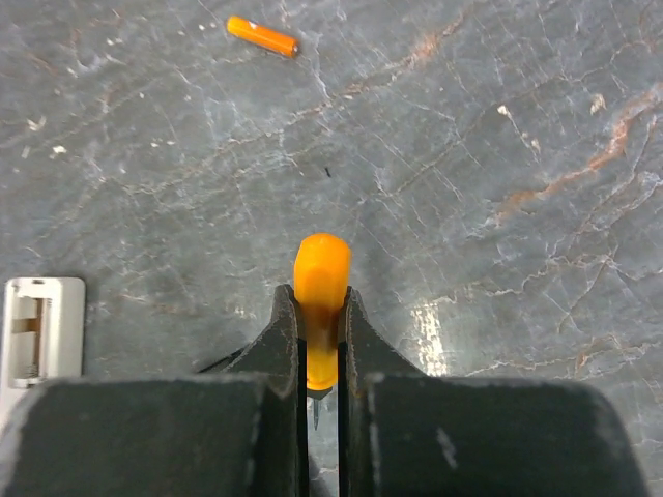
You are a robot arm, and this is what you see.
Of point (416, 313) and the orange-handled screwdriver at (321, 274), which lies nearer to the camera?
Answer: the orange-handled screwdriver at (321, 274)
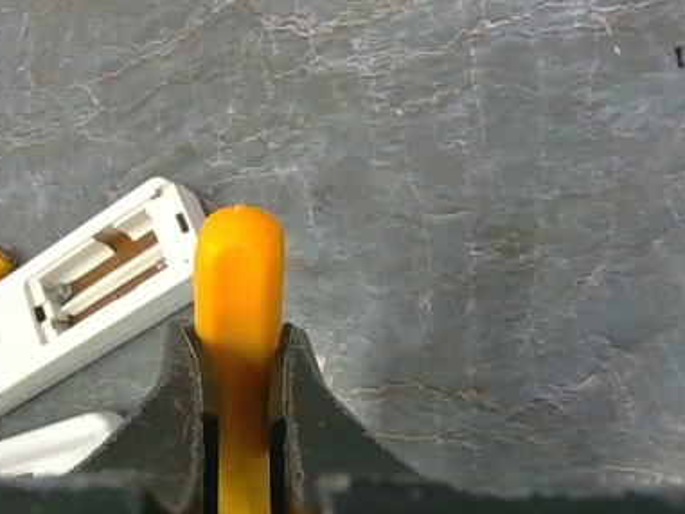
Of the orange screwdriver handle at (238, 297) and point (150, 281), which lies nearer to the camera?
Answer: the orange screwdriver handle at (238, 297)
